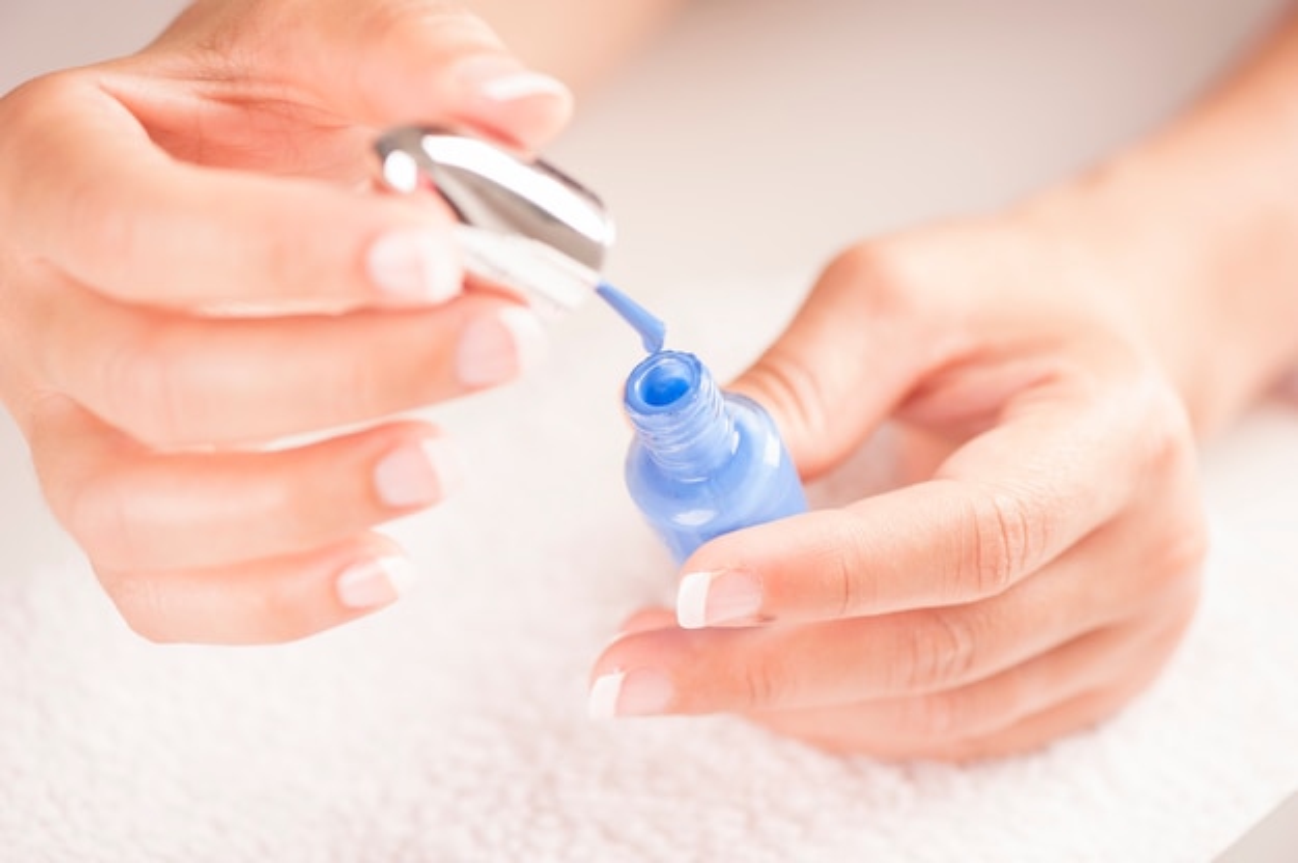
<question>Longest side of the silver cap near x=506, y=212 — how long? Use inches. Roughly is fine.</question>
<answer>1 inch</answer>
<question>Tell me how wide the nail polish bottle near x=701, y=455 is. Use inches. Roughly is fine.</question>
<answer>1 inch</answer>
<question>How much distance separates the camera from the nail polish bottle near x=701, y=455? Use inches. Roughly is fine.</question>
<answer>12 inches</answer>
